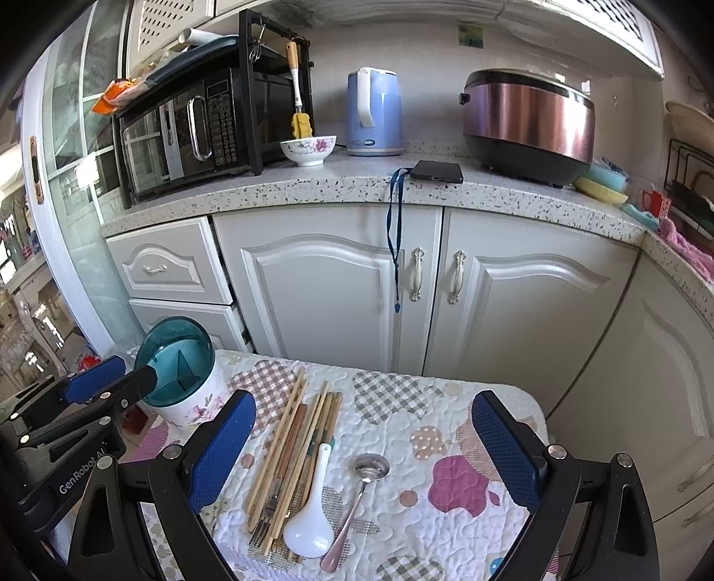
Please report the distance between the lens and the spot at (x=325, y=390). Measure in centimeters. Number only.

38.8

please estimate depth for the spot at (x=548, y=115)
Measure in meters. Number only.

0.290

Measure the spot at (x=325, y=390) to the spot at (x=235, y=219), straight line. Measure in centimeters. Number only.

36.3

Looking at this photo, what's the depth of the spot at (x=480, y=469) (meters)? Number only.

0.282

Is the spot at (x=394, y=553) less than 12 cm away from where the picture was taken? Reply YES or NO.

NO.

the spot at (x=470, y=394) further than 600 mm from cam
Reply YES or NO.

NO.

